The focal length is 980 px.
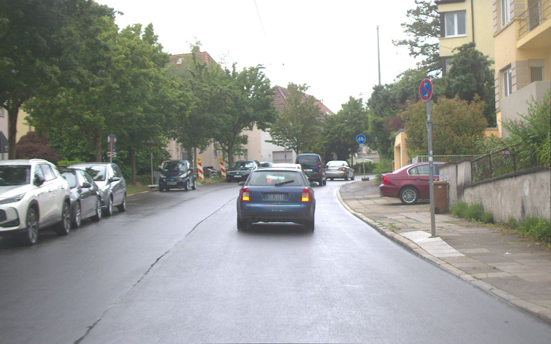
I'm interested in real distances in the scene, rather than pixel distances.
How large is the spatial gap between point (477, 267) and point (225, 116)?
49.7 meters

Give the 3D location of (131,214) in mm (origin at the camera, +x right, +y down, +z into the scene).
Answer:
(-4190, 1363, 29040)

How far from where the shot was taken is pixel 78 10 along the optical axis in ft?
75.0

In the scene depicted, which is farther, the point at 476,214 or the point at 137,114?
the point at 137,114

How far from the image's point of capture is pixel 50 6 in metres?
22.3

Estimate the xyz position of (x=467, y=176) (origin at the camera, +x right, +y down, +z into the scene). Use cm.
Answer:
(518, 21, 2627)

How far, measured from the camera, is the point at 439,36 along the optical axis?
78.4m

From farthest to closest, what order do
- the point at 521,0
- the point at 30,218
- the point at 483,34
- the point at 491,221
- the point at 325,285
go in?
the point at 483,34
the point at 521,0
the point at 491,221
the point at 30,218
the point at 325,285

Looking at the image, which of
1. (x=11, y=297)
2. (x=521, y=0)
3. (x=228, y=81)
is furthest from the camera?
(x=228, y=81)

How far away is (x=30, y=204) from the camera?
1823cm

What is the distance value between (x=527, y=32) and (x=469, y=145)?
15.3 feet

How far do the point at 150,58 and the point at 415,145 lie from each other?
12249 mm

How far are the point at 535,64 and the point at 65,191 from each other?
2097 cm

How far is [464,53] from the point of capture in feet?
215

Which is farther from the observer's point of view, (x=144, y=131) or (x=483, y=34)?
(x=483, y=34)

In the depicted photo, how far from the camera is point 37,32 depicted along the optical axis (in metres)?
22.6

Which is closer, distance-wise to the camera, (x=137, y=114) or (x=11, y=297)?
(x=11, y=297)

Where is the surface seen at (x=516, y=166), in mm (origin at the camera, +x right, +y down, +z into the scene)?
(5835, -49, 23608)

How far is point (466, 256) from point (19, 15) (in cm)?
1181

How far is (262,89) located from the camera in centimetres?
7381

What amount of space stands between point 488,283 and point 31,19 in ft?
44.8

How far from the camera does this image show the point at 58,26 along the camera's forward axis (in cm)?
2268

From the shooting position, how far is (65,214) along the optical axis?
2056cm
